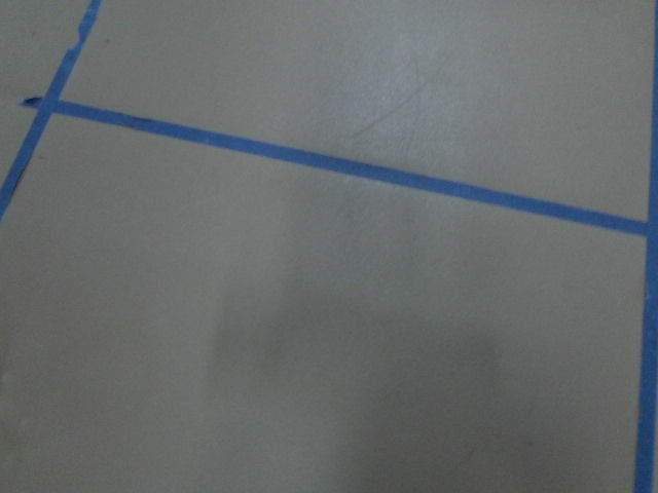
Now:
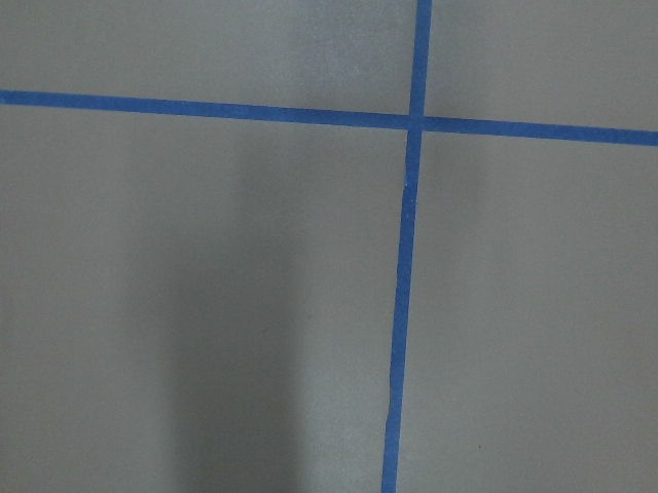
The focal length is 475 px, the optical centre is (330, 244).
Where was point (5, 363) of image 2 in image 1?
[129, 440]
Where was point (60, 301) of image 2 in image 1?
[217, 371]
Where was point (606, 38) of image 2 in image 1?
out of view
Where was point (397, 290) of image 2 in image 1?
[635, 422]
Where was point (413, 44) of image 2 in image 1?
[645, 154]
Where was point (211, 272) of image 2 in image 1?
[407, 364]
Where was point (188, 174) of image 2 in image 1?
[394, 247]
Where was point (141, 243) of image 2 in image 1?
[328, 316]
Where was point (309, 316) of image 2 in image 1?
[525, 440]
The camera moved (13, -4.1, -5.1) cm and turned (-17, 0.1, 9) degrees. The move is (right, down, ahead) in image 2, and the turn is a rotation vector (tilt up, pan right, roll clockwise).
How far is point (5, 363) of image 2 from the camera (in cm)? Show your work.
Match in image 1: (129, 440)
Lens distortion: small
Corrected for the turn = (129, 440) rotated by (17, -0.1, -9) degrees = (164, 316)
Shift in x = 164 - 5 = 159 px
Pixels from centre = 164 - 330 = -166 px
Depth = (focal length * move right - pixels from centre * move ahead) / shift = (475 * 13 - (-166) * (-5.1)) / 159 = (6175 - 846.6) / 159 = 5328.4 / 159 = 33.5 cm
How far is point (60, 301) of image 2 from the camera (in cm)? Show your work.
Match in image 1: (217, 371)
Lens distortion: small
Corrected for the turn = (217, 371) rotated by (17, -0.1, -9) degrees = (230, 243)
Shift in x = 230 - 60 = 170 px
Pixels from centre = 230 - 330 = -100 px
Depth = (focal length * move right - pixels from centre * move ahead) / shift = (475 * 13 - (-100) * (-5.1)) / 170 = (6175 - 510) / 170 = 5665 / 170 = 33.3 cm
